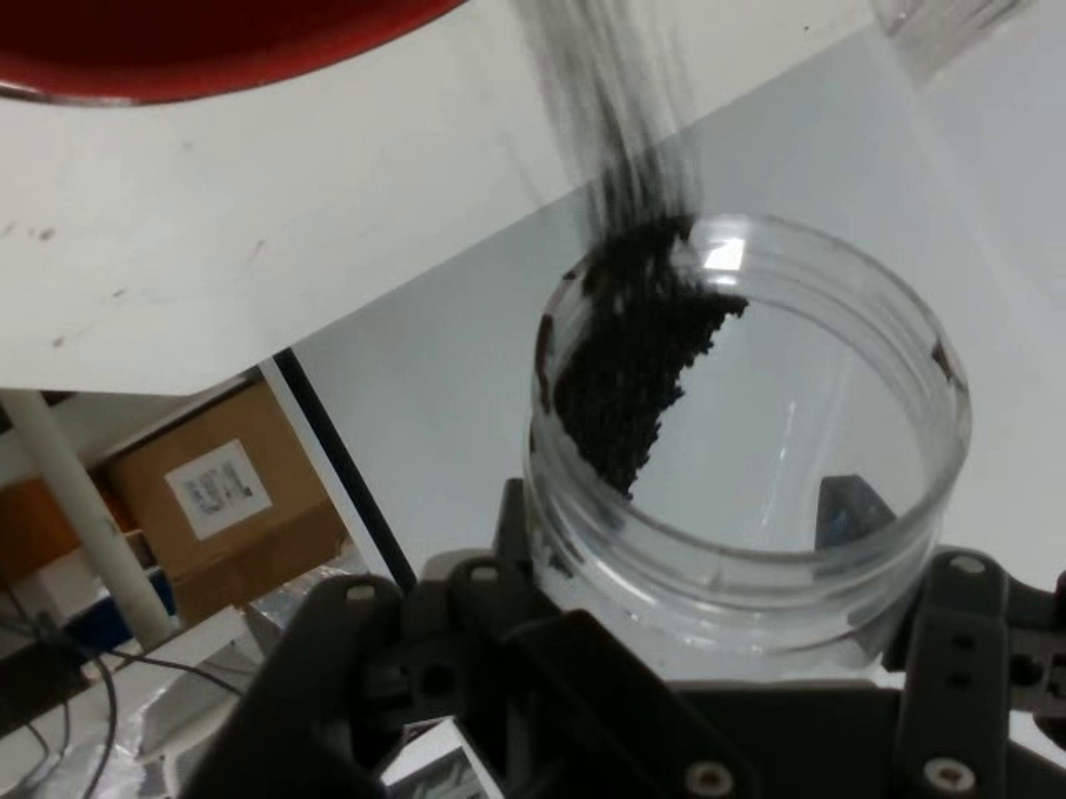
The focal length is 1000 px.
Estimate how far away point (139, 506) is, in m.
1.23
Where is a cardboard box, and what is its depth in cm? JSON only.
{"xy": [219, 501], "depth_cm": 121.4}
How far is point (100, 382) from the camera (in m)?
0.56
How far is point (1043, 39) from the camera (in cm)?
93.6
